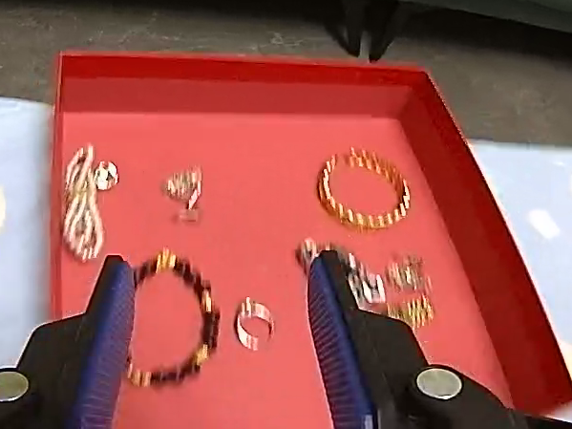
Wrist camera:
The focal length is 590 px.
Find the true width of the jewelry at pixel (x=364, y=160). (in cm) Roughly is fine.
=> ~6 centimetres
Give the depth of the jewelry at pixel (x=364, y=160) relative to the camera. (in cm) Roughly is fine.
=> ~38 centimetres
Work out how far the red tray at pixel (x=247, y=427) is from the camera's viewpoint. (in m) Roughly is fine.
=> ~0.25 metres
